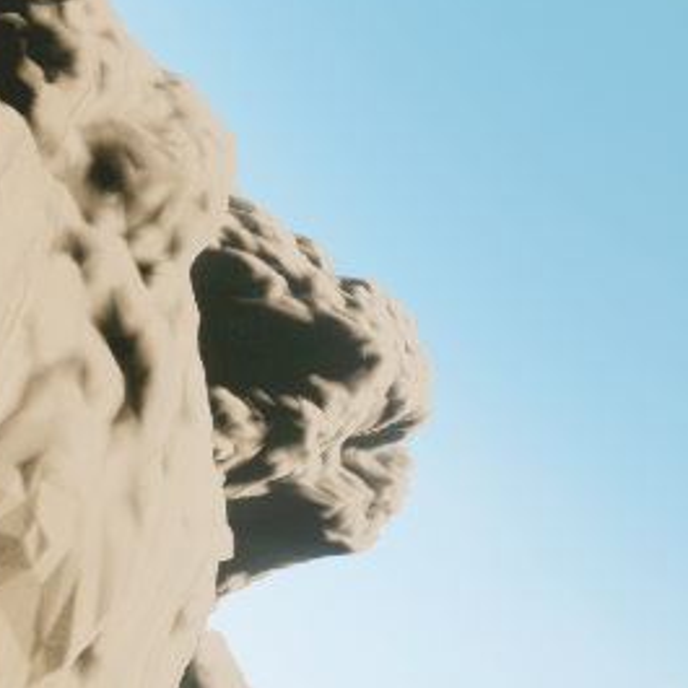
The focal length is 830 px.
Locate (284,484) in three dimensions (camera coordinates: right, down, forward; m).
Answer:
(-4.03, 8.14, 52.46)

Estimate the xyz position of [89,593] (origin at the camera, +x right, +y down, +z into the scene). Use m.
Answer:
(-6.35, 5.92, 20.84)

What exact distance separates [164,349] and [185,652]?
1061cm

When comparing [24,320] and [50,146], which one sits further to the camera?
[50,146]

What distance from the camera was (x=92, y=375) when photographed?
23.6 m

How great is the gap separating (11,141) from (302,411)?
23.7 m

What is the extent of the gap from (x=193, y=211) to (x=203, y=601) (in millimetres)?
13974

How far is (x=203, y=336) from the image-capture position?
42.4 meters

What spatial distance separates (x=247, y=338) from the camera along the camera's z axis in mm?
44282

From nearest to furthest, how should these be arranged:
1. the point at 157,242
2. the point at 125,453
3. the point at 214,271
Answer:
the point at 125,453, the point at 157,242, the point at 214,271

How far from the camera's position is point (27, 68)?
27803 mm

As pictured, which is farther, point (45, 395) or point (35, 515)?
point (45, 395)

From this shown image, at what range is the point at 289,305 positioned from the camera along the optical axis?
4551cm

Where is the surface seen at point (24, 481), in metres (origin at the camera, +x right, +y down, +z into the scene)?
(-7.91, 3.26, 20.28)

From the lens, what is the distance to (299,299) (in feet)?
153

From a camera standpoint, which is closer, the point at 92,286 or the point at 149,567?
the point at 149,567

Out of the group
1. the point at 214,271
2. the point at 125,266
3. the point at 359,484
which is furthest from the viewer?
the point at 359,484

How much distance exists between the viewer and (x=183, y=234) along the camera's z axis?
3119cm

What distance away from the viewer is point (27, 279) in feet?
74.5

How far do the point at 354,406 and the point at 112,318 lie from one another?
80.9 feet

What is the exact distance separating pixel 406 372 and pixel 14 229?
113 ft

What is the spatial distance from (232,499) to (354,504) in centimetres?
905

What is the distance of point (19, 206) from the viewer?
24.4 m
